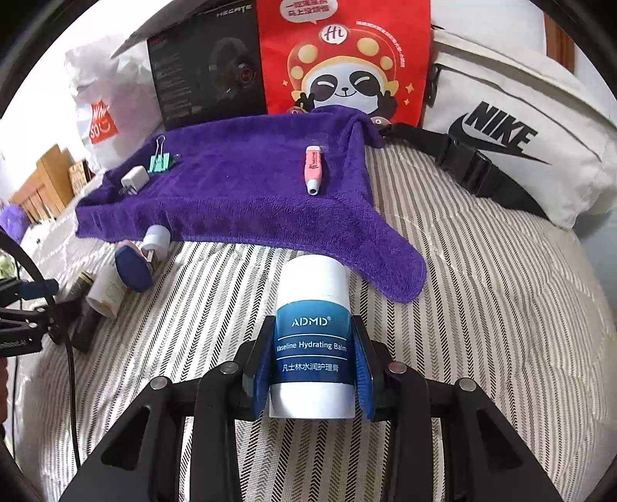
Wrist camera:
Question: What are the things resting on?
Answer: A striped fabric cover

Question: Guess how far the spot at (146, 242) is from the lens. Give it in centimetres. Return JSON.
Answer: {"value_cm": 14.8}

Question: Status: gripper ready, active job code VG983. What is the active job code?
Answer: The active job code is VG983.

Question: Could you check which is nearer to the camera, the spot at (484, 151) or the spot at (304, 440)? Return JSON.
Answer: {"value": "spot at (304, 440)"}

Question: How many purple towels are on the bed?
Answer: There is one purple towel on the bed.

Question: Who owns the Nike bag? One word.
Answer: Unknown

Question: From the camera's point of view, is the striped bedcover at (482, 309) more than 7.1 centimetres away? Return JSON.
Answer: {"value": true}

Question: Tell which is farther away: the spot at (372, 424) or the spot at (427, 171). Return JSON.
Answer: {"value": "spot at (427, 171)"}

